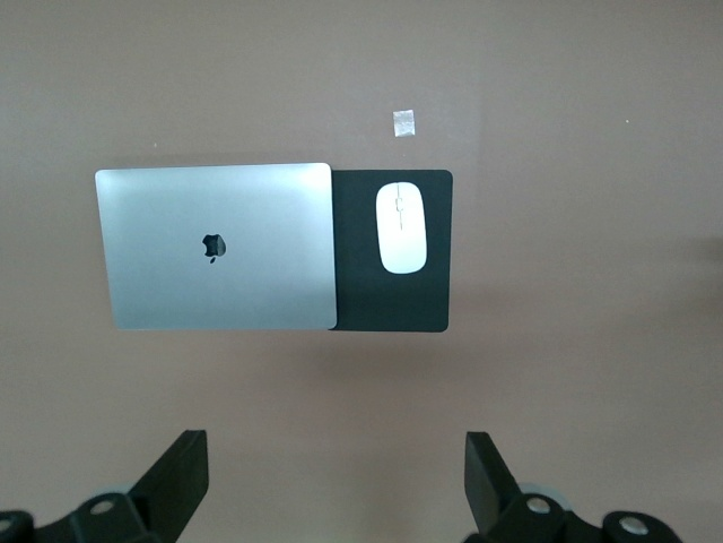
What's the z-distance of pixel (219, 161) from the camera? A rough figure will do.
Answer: Estimated at 22 in.
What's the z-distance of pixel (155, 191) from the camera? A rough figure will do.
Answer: It's roughly 22 in from the lens.
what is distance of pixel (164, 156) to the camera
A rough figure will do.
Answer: Depth: 22 in.
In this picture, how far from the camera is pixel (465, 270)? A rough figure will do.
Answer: It's roughly 22 in from the lens.
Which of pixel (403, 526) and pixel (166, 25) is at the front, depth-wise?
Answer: Closer: pixel (166, 25)
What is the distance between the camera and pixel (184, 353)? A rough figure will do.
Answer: Roughly 24 in from the viewpoint.
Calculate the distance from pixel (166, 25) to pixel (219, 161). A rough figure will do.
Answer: Roughly 7 in.
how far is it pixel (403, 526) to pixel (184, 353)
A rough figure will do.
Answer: They're about 16 in apart.
